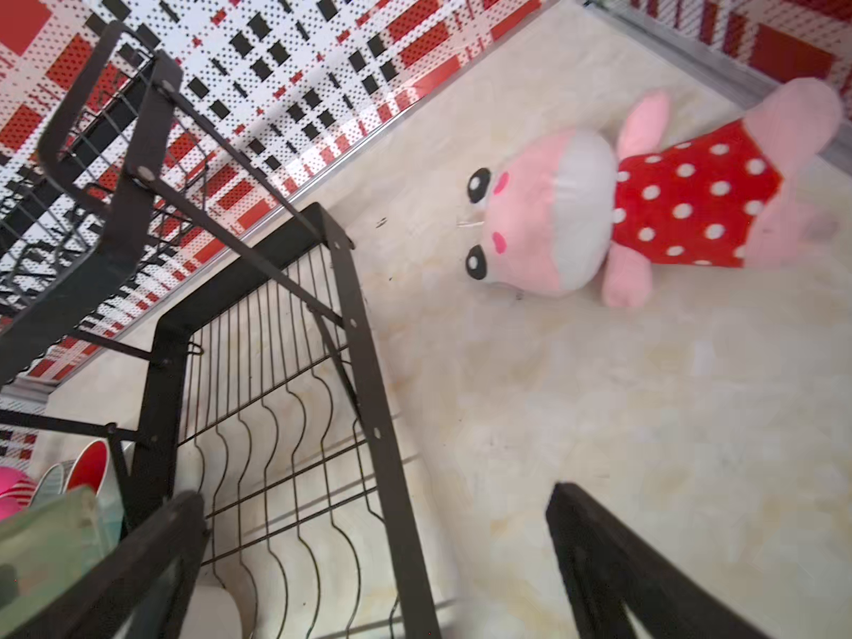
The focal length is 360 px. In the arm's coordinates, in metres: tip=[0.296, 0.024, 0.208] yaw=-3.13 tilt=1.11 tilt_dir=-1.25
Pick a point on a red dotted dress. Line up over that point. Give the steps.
Red dotted dress: at (692, 194)
Going straight down, the gripper lands at: (530, 542)
Offset right in the image ~ 0.141 m
Offset up in the image ~ 0.165 m
Image right, in the arm's axes = (cos(yaw), sin(yaw)) = (cos(-3.13), sin(-3.13)) = (-1.000, -0.012)
Image up, in the arm's axes = (-sin(yaw), cos(yaw)) = (0.012, -1.000)
Move = offset right * image right + offset up * image up = 0.141 * (-1.000, -0.012) + 0.165 * (0.012, -1.000) = (-0.139, -0.167) m
Goal = tip + move = (0.296, 0.024) + (-0.139, -0.167) = (0.157, -0.143) m
Distance to move = sqrt((-0.139)**2 + (-0.167)**2) = 0.217 m
Lined up before the move (within 0.02 m)? 0.217 >= 0.02, so no
